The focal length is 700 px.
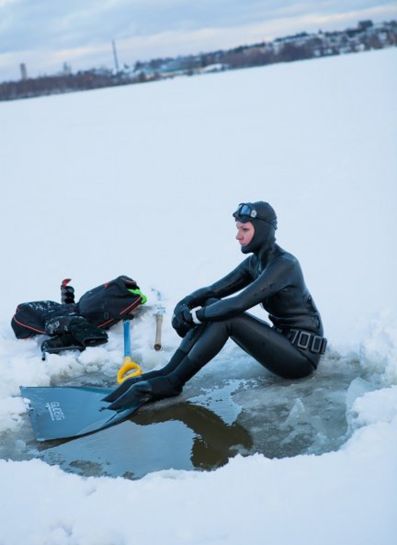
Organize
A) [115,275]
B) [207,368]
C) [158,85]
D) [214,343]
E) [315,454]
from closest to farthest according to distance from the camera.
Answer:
[315,454] < [214,343] < [207,368] < [115,275] < [158,85]

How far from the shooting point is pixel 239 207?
418cm

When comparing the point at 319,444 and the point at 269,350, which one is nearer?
the point at 319,444

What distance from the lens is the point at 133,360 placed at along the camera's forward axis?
5.00 metres

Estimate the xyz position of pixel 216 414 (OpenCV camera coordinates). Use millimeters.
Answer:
(101, 816, 4055)

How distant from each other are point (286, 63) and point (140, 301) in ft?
174

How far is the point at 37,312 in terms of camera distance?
5.57 meters

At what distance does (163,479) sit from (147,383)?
972mm

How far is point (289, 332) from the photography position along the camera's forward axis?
420 cm

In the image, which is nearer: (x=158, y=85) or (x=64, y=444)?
(x=64, y=444)

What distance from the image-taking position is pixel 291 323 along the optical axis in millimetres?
4223

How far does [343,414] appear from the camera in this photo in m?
3.79

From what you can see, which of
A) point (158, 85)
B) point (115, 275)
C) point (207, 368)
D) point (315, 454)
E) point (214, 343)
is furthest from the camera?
point (158, 85)

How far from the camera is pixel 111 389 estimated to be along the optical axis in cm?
443

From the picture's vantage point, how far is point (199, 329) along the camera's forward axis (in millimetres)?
4188

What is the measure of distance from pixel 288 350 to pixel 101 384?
1.33 m

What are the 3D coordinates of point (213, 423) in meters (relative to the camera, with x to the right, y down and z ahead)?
(0.08, 0.85, 3.94)

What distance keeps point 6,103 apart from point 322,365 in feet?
132

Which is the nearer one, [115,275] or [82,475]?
[82,475]

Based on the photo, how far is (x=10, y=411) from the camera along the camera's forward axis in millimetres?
4254

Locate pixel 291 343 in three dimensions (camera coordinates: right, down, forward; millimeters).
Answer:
(545, 416, 4145)

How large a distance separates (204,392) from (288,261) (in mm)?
983

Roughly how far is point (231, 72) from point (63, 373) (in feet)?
159
